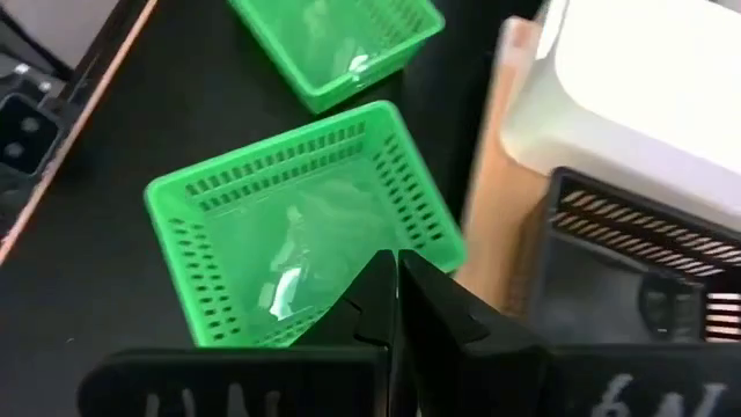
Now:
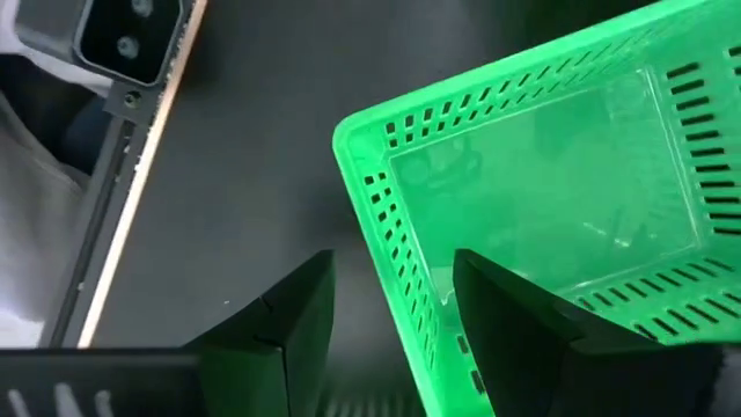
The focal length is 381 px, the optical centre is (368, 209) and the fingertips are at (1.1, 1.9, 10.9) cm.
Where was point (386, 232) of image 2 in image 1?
[191, 262]
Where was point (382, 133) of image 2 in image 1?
[187, 194]
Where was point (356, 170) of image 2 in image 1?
[164, 217]
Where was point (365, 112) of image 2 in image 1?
[170, 179]
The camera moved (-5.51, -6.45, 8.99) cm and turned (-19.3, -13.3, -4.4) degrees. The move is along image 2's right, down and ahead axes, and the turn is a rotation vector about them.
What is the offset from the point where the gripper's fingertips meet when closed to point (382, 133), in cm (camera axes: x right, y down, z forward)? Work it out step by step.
In image 1: (187, 194)
Lens distortion: small
Corrected for the turn = (187, 194) rotated by (19.3, 13.3, 4.4) degrees = (284, 54)
Disparity in x = 284 - 382 = -98 px
Pixels from centre = 284 - 368 = -84 px
Depth = (focal length * move right - pixels from centre * move ahead) / disparity = (381 * (-5.51) - (-84) * 8.99) / (-98) = (-2099.31 - (-755.16)) / (-98) = -1344.15 / (-98) = 13.7 cm
Right of the camera = (x - centre x) * depth / focal length = (382 - 368) * 13.7 / 381 = 0.5 cm
Down from the camera = (y - centre y) * depth / focal length = (133 - 209) * 13.7 / 381 = -2.7 cm
From the fingertips = (right, down, depth) - fingertips = (0.5, -2.7, 13.7) - (1.1, 1.9, 10.9) = (-0.6, -4.6, 2.8) cm
Between the fingers? no
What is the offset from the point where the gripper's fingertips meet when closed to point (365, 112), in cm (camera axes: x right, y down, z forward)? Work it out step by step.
In image 1: (170, 179)
Lens distortion: small
Corrected for the turn = (170, 179) rotated by (19.3, 13.3, 4.4) degrees = (268, 37)
Disparity in x = 268 - 365 = -97 px
Pixels from centre = 268 - 368 = -100 px
Depth = (focal length * move right - pixels from centre * move ahead) / disparity = (381 * (-5.51) - (-100) * 8.99) / (-97) = (-2099.31 - (-899)) / (-97) = -1200.31 / (-97) = 12.4 cm
Right of the camera = (x - centre x) * depth / focal length = (365 - 368) * 12.4 / 381 = -0.1 cm
Down from the camera = (y - centre y) * depth / focal length = (112 - 209) * 12.4 / 381 = -3.2 cm
From the fingertips = (right, down, depth) - fingertips = (-0.1, -3.2, 12.4) - (1.1, 1.9, 10.9) = (-1.2, -5.1, 1.5) cm
Between the fingers? no
